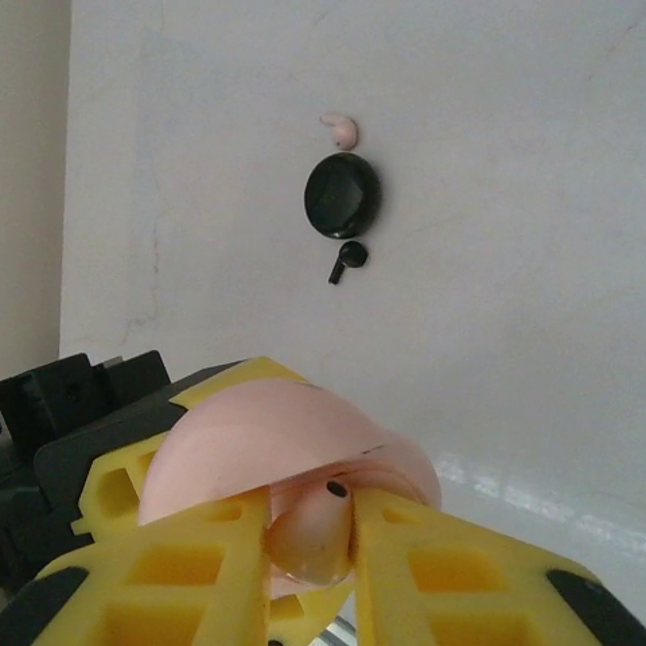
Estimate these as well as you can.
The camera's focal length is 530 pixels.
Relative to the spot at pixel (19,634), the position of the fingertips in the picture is higher.
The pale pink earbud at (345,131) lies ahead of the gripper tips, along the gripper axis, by 25.7 cm.
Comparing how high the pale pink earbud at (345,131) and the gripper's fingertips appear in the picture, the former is higher.
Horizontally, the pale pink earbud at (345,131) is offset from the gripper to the right.
